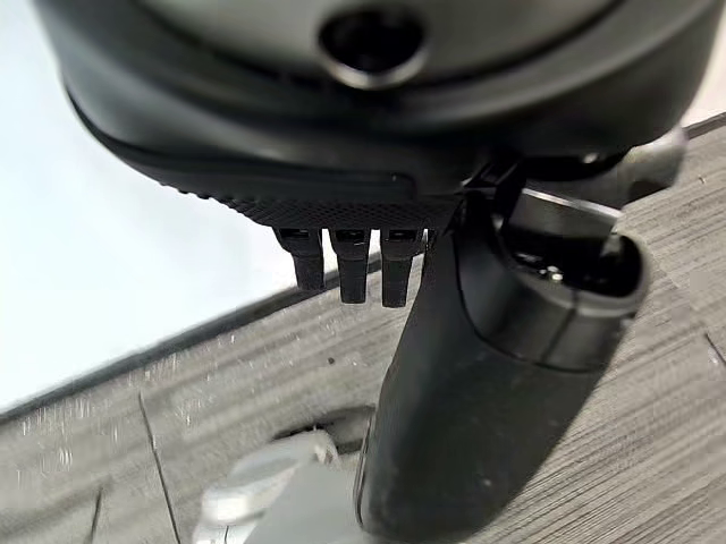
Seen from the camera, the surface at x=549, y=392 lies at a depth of 5.6 cm.
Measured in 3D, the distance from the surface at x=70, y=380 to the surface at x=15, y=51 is 56.1 cm.
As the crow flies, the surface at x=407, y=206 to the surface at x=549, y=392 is 4.8 cm.
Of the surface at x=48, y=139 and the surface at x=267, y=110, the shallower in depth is the surface at x=267, y=110.
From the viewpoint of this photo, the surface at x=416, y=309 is 7.0 cm away.
